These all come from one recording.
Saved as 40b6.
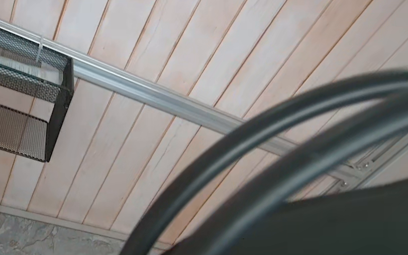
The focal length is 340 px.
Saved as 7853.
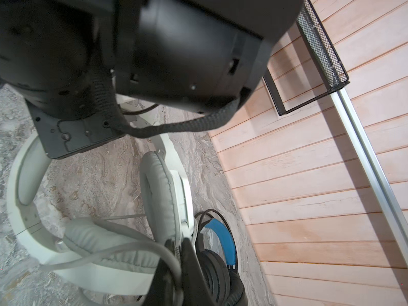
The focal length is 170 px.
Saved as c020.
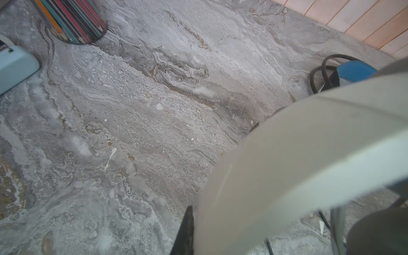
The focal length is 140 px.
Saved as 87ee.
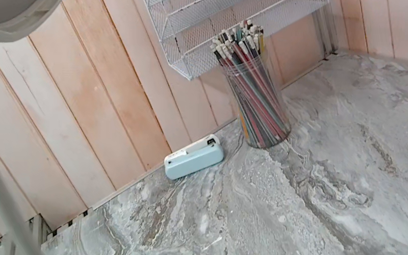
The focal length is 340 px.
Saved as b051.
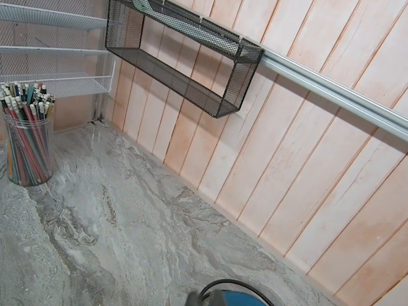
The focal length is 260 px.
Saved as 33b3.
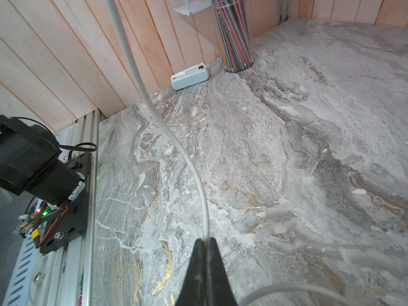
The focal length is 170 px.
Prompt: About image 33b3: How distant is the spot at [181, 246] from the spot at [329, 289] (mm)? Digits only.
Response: 153

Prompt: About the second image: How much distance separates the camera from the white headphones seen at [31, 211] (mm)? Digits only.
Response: 152

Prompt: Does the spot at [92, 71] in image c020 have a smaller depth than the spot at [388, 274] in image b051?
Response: yep

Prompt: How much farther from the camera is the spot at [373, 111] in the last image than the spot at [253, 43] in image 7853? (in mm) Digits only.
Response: 187

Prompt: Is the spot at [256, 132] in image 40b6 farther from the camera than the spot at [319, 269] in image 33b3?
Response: nope

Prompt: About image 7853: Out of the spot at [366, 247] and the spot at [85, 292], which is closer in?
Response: spot at [85, 292]

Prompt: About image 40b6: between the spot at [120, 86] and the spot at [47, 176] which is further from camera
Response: spot at [47, 176]

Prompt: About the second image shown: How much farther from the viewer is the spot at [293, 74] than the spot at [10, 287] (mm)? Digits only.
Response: 376

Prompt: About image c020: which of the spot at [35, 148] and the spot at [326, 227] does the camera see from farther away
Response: spot at [326, 227]

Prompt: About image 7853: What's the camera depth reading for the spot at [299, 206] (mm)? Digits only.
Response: 620

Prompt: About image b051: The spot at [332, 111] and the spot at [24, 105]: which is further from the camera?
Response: spot at [332, 111]

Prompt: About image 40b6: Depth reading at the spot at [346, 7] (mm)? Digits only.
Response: 724

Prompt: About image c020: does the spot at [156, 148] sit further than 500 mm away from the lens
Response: nope

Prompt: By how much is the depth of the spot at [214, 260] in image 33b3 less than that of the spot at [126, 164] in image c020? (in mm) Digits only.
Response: 116

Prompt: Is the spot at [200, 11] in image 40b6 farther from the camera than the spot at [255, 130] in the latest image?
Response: yep

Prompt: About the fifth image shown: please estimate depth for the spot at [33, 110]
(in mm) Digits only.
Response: 460

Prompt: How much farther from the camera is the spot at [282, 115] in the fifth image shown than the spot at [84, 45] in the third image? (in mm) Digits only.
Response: 346

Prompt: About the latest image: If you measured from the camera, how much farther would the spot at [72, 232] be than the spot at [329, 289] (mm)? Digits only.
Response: 113

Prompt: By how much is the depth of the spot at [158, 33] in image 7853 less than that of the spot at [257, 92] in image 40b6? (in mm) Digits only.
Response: 711

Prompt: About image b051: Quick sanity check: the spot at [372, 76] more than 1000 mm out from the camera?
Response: nope

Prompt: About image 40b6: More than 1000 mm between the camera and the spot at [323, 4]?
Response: nope

